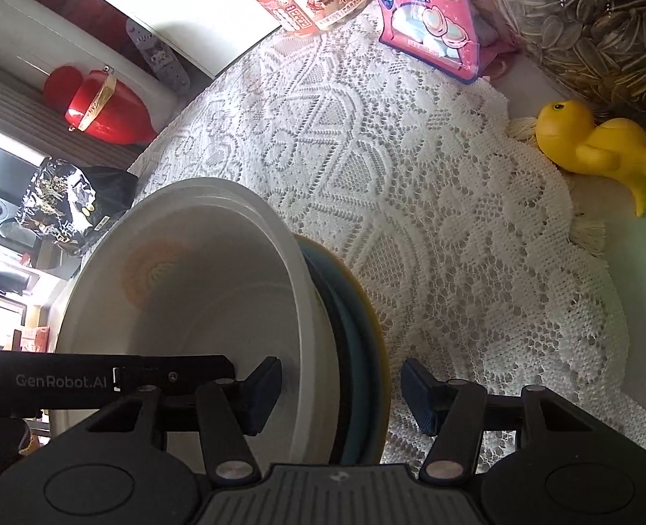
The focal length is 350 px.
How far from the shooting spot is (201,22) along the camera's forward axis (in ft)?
4.165

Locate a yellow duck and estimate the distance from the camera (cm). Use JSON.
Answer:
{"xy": [593, 149], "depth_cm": 12.5}

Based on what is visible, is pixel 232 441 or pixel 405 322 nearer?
pixel 232 441

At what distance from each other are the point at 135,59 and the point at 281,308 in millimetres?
1998

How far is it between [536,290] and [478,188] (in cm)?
6.5

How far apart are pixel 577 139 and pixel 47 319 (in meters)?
3.219

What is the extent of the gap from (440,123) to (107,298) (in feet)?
0.699

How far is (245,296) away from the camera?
15.6 cm

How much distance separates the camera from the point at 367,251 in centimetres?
21.2

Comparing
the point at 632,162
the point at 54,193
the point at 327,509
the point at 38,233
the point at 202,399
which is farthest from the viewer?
the point at 38,233

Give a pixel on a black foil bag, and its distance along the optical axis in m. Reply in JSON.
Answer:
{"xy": [66, 207], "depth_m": 0.449}

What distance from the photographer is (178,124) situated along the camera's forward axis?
479 mm

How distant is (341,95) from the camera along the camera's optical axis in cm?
27.7

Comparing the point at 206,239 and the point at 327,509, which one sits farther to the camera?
the point at 206,239

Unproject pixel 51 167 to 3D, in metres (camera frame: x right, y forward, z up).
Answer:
(-0.389, 0.388, 0.141)

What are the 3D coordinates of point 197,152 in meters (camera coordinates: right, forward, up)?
(-0.152, 0.400, 0.133)

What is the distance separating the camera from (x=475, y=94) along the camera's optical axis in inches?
7.87

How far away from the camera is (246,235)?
0.136 m

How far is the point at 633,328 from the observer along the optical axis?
113 millimetres
